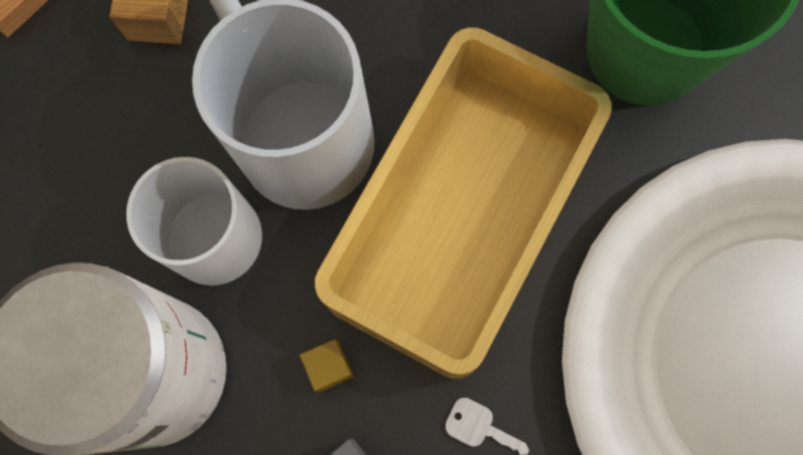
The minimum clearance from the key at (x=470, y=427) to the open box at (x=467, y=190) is 0.4 inches.
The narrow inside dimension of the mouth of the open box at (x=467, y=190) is 2.9 inches.
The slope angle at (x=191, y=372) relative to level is 90°.
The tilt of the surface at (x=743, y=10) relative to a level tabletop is 81°.
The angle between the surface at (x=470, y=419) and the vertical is 90°.
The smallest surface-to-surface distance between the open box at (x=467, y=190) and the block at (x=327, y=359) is 0.4 inches.
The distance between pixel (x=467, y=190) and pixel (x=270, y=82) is 4.6 inches.
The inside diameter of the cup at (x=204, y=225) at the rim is 1.8 inches.
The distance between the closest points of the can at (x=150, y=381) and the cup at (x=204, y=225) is 0.5 inches.
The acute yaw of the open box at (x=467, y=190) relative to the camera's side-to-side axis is 61°.
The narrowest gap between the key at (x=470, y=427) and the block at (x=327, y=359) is 2.0 inches.
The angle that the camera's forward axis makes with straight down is 13°.
